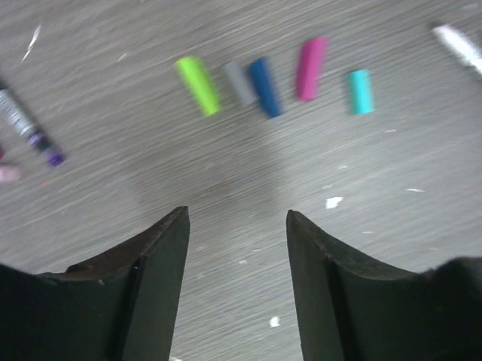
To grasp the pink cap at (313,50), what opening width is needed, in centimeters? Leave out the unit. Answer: 1.7
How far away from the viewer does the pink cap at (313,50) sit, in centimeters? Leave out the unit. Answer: 19.9
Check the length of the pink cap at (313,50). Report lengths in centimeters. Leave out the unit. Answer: 4.2
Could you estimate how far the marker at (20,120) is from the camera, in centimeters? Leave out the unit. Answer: 19.9
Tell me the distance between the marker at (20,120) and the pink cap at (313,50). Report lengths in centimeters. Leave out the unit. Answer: 20.5
